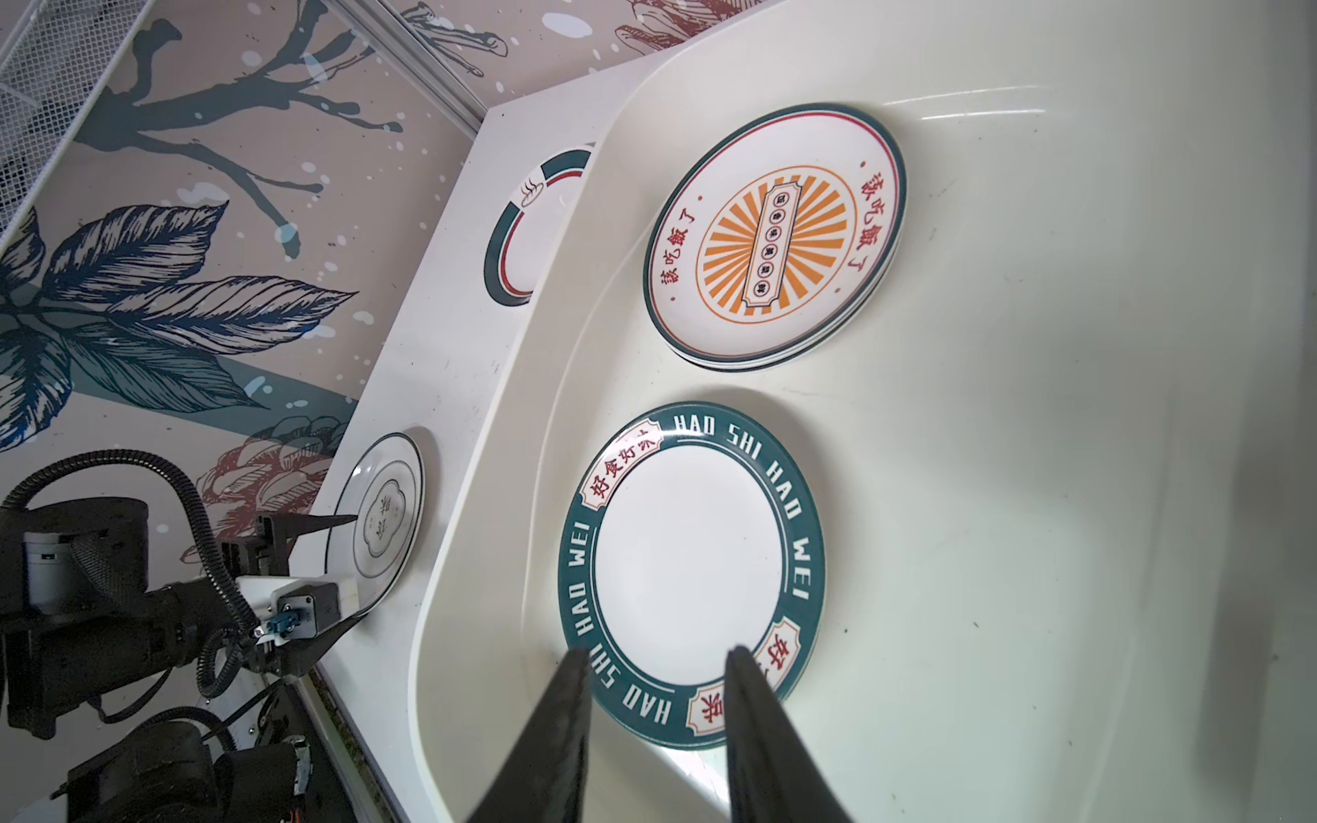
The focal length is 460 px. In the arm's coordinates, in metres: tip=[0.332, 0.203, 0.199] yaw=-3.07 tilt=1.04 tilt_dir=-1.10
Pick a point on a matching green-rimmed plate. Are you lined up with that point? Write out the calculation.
Matching green-rimmed plate: pixel (692, 533)
Where the gripper would land if lowered vertically: (853, 651)
Error right in the picture ≈ -0.083 m
Error up in the picture ≈ 0.063 m
Picture right, in the arm's axes = (cos(yaw), sin(yaw)) = (cos(-3.07), sin(-3.07)) = (-0.997, -0.072)
Picture up, in the arm's axes = (-sin(yaw), cos(yaw)) = (0.072, -0.997)
Move = error right × picture right + error up × picture up = -0.083 × (-0.997, -0.072) + 0.063 × (0.072, -0.997) = (0.087, -0.057) m
New position = tip + move = (0.332, 0.203) + (0.087, -0.057) = (0.419, 0.146) m
Length of the move = √(0.087² + (-0.057)²) = 0.104 m
Lined up (within 0.02 m)? 0.104 ≥ 0.02, so no
